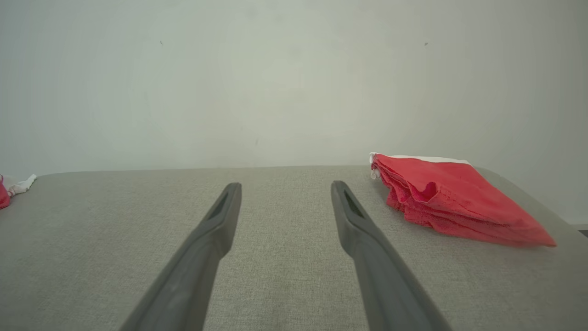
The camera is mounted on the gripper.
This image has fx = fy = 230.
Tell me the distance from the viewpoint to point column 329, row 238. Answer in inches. ~10.0 in
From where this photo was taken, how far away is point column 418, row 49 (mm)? ~454 mm
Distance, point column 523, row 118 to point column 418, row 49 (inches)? ~11.8 in
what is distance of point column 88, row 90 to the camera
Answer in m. ~0.564 m
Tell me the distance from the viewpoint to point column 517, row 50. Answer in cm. ~43.0 cm
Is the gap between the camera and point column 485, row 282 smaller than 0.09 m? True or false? False
